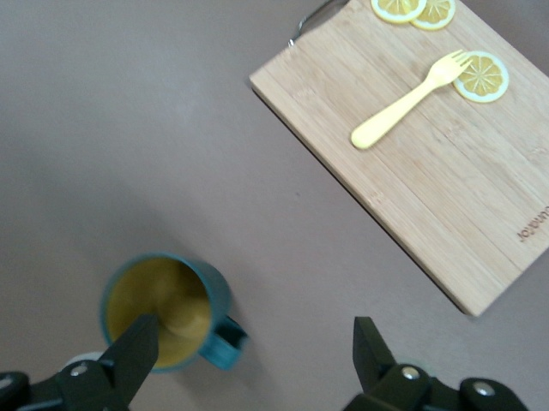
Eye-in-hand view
**If the image were cropped to keep only x >= width / 2, would the handle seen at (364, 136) be cut out?**
no

**Judged from the camera's view, is the sentence 'the cup is not on the gripper's left' true or false?**
false

**Which image direction, right or left, takes a centred tool away from the handle?**
left

**Is the strip of image to the left of the cup narrower than the strip to its right?**
yes

**To drag the cutting board seen at (455, 181) toward the middle of the image, which side of it do you hold, left or right?**
left

